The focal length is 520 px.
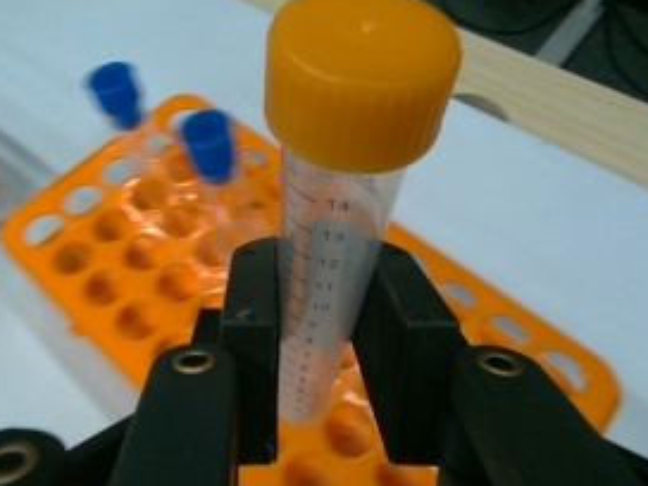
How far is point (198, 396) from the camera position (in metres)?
0.061

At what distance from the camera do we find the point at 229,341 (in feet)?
0.240

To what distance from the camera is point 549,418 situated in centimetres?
6.2

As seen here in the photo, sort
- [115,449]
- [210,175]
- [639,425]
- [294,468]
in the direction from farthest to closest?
[639,425]
[294,468]
[210,175]
[115,449]

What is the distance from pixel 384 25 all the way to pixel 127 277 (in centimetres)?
18.2

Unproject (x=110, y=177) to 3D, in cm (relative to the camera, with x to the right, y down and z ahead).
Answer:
(-10.3, -3.2, 24.1)

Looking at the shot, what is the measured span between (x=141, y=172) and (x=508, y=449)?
22.1cm

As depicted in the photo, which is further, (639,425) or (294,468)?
(639,425)

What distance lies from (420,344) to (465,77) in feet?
1.161

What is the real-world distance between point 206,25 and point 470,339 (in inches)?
11.90

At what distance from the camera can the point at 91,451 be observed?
0.061 meters

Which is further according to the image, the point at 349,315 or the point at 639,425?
the point at 639,425

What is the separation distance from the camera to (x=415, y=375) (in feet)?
0.250

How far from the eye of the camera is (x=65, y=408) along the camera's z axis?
227 millimetres

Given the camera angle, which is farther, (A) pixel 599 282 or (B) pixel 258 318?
(A) pixel 599 282

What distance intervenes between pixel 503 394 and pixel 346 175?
0.107 feet

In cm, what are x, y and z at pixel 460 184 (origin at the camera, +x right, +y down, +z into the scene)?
(7.7, -3.3, 30.7)

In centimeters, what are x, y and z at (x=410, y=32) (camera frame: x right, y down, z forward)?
(0.9, -2.2, 5.6)

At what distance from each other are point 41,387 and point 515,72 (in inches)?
14.57

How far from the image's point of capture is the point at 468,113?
0.339m

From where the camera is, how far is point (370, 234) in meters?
0.075

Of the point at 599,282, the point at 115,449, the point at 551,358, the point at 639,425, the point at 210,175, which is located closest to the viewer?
the point at 115,449

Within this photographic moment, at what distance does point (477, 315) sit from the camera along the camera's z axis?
213mm
